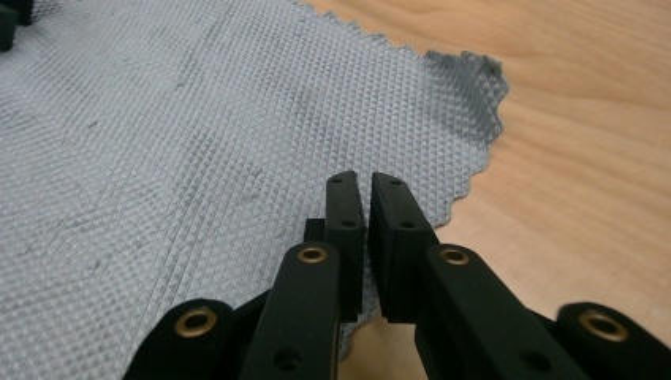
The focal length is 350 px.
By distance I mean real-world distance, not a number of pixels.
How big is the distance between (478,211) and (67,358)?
12.1cm

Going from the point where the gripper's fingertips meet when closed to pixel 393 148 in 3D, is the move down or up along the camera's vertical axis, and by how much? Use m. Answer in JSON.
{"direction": "up", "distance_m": 0.020}

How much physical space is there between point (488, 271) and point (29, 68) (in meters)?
0.191

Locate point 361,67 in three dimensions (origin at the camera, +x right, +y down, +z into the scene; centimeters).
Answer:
(1.1, -4.9, 13.8)

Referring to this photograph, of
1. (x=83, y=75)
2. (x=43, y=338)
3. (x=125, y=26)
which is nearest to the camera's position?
(x=43, y=338)

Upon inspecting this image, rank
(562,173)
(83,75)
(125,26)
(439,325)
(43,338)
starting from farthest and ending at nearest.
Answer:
(125,26) → (83,75) → (562,173) → (43,338) → (439,325)

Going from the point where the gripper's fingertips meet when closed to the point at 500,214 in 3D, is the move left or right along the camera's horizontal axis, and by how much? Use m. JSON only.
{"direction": "right", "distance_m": 0.046}

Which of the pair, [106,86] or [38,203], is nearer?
[38,203]

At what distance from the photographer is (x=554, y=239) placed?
0.108 m

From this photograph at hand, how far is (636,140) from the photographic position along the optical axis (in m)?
0.127

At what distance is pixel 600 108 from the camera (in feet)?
0.443

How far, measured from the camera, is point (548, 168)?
0.398ft

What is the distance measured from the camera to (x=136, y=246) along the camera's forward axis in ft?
0.311

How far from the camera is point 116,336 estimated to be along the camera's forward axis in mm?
83

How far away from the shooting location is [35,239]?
96 mm

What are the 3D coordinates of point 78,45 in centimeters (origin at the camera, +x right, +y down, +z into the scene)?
(-11.8, -6.7, 15.7)

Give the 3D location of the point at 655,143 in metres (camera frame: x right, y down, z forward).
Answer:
(0.118, -0.017, 0.126)

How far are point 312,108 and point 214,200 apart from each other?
48 mm

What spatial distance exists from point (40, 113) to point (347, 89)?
0.379ft

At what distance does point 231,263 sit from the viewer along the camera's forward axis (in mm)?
93

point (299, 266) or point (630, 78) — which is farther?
point (630, 78)

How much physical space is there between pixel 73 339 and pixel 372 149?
0.095 meters

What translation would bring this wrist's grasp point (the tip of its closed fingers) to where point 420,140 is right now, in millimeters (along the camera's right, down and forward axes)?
(19, -23, 1)

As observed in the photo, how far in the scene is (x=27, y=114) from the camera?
12.7 centimetres

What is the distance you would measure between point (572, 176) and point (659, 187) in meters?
0.028

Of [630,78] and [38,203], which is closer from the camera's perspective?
[38,203]

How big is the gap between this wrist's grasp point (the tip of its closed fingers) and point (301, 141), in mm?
30
